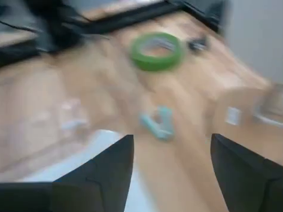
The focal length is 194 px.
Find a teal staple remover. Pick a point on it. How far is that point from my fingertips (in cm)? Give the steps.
Where the fingertips would meet: at (174, 142), depth ≈ 10.9 cm
Teal staple remover: at (158, 126), depth ≈ 32.5 cm
Ahead = object depth - fingertip depth = 32.5 - 10.9 = 21.6 cm
Right of the fingertips ≈ -0.6 cm
Down from the fingertips ≈ 1.0 cm
Straight-line distance = √(ahead² + right² + down²) = √(21.6² + (-0.6)² + 1.0²) = 21.6 cm
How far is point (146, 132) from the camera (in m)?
0.326
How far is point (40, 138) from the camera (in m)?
0.331
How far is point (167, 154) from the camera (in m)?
0.298
